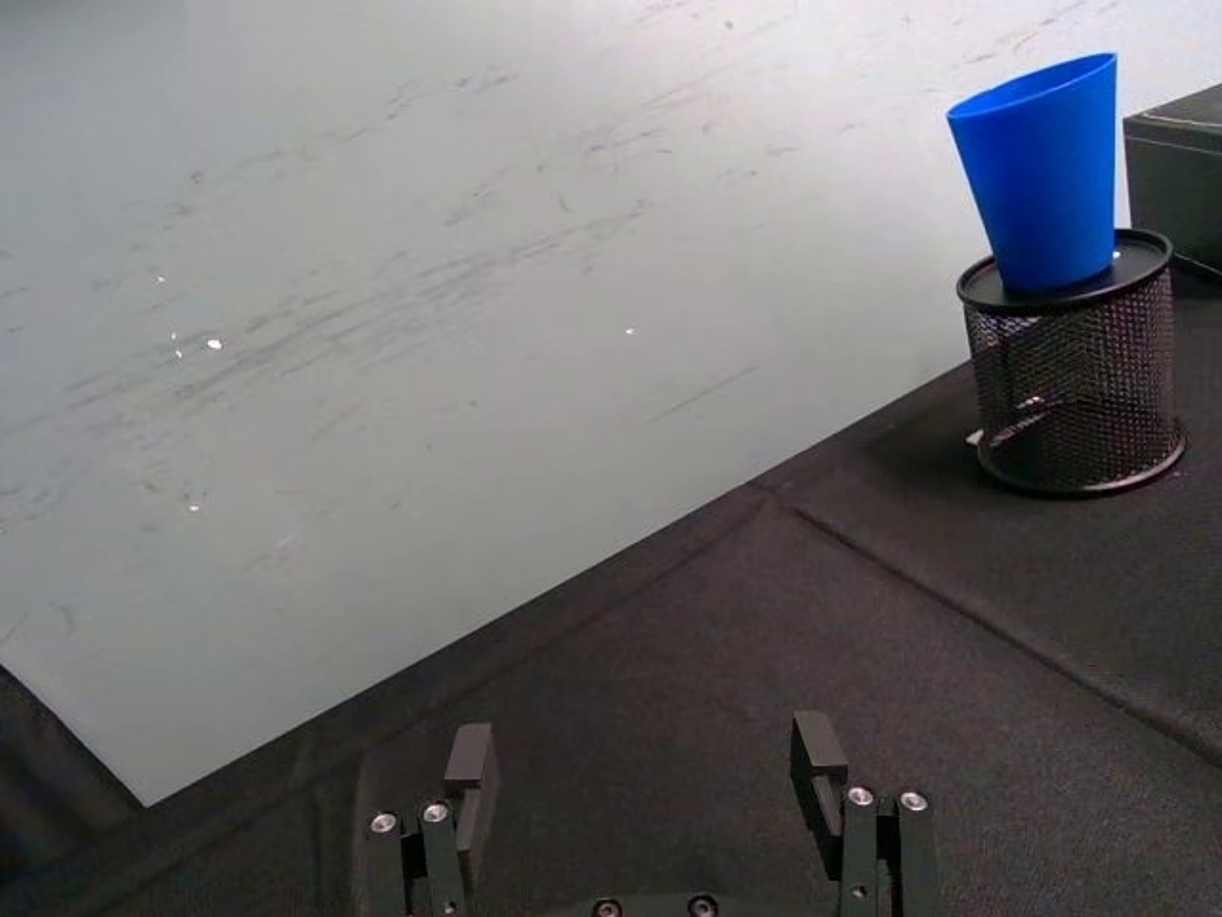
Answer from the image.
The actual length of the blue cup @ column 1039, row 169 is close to 10 centimetres.
